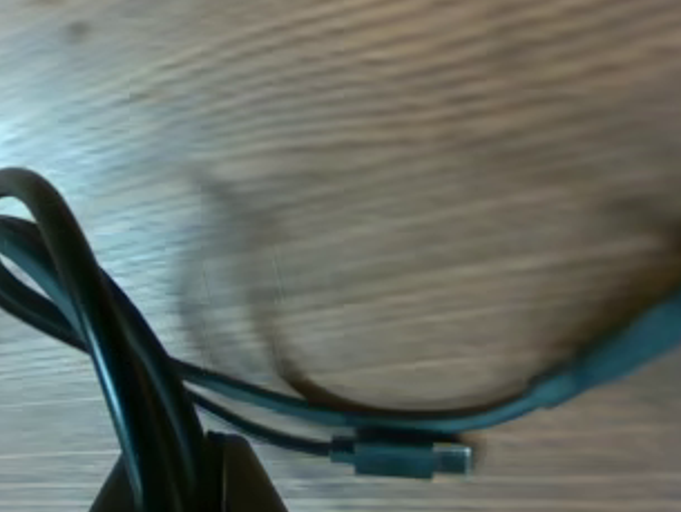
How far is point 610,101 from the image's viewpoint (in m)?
0.14

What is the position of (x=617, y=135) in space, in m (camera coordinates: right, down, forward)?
(0.050, -0.023, 0.144)

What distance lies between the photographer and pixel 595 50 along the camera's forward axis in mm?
143

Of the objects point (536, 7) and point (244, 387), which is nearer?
point (536, 7)

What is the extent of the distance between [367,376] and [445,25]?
7.5cm

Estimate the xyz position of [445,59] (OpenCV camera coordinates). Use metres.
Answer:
(0.020, -0.040, 0.150)

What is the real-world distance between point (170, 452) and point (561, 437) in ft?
0.32

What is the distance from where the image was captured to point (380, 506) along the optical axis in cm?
16.7

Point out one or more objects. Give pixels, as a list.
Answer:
- cables (54, 287)

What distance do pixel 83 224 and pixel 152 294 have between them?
1.03 inches

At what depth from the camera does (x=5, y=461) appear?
0.638 feet

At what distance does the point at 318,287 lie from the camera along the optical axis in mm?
163

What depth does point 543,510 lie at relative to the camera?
15.8 cm

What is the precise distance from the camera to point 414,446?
0.16m

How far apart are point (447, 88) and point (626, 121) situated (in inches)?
1.27

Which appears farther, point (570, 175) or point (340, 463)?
point (340, 463)

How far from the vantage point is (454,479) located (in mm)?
161
